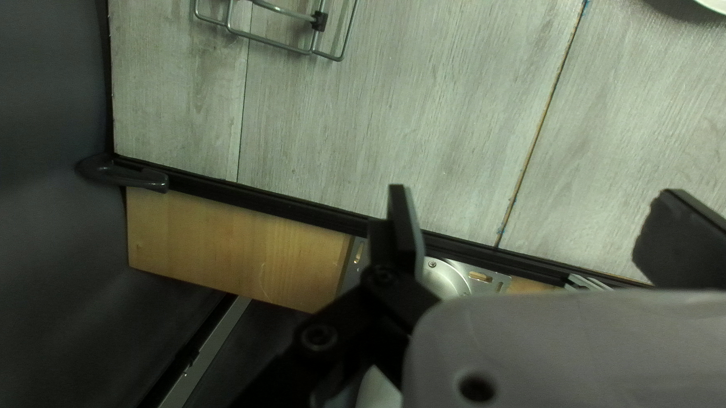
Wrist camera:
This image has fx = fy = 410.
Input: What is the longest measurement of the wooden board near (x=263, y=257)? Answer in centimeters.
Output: About 28.4 cm, I think.
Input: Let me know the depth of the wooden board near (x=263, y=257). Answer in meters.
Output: Close to 0.516 m.
